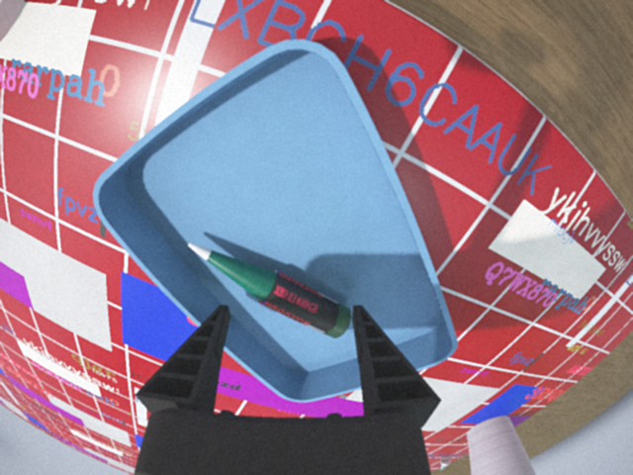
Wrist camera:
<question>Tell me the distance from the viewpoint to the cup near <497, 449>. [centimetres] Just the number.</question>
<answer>24.5</answer>
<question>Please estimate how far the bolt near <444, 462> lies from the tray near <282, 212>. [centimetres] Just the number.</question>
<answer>44.1</answer>
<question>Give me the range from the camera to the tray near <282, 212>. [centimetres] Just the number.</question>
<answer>13.8</answer>
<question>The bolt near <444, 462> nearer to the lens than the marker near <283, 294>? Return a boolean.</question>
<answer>false</answer>
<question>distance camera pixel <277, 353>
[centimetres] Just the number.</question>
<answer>19.5</answer>
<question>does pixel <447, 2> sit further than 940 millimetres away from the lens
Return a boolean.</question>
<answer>false</answer>
